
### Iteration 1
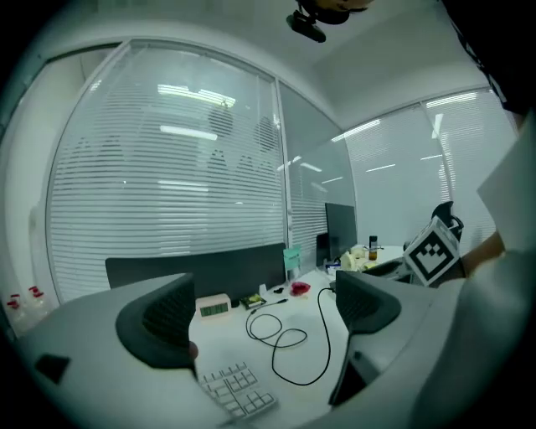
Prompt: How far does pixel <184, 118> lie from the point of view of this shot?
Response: 50.3 centimetres.

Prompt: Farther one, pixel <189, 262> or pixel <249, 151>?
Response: Pixel <249, 151>.

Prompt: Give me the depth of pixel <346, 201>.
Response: 145.1 centimetres.

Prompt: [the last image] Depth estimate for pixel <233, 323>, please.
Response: 40.9 centimetres.


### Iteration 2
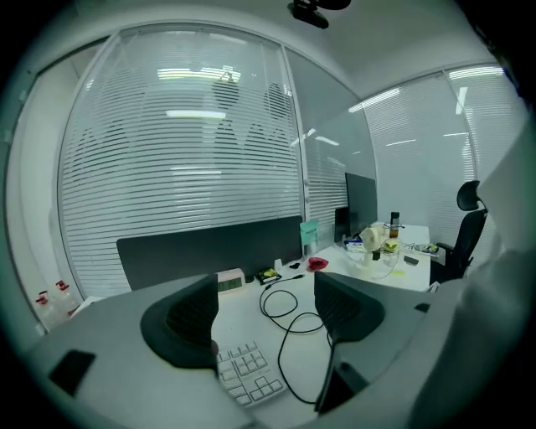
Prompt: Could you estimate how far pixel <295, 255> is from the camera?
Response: 65.9 centimetres.

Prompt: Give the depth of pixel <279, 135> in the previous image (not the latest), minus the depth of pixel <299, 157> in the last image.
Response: 17.0 centimetres.

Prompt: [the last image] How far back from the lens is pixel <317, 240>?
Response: 73.8 centimetres.

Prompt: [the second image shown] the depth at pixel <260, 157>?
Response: 60.7 centimetres.

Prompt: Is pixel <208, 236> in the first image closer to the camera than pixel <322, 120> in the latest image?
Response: Yes.

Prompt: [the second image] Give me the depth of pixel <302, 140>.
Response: 70.3 centimetres.

